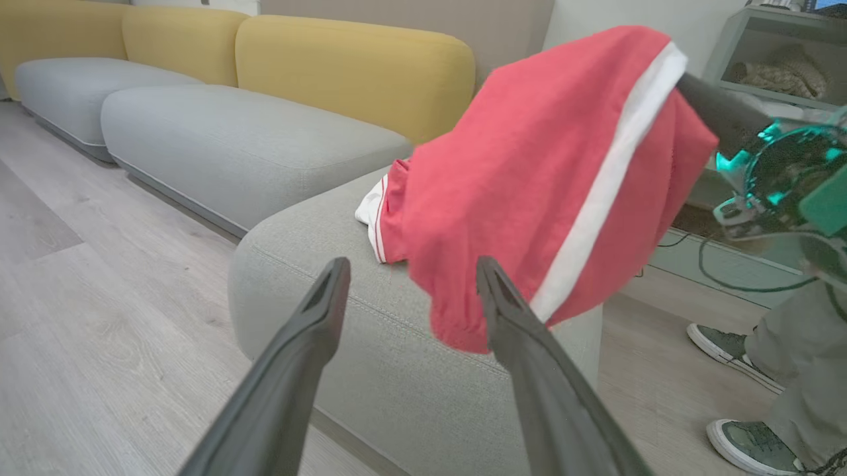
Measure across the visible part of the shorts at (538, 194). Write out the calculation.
Real size ≈ 16.4 cm
Edge pixels: (425, 291), (679, 76)
Size in pixels = √((679 - 425)² + (291 - 76)²) = 333 px
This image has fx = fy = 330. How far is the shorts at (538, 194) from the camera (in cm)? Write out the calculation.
Distance = focal length × real size / size in pixels = 330 × 16.4 / 333 = 16.3 cm
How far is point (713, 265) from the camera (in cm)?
118.9
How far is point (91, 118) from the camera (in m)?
1.260
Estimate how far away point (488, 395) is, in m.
0.353
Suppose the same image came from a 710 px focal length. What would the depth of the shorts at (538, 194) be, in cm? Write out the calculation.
Distance = focal length × real size / size in pixels = 710 × 16.4 / 333 = 35.0 cm
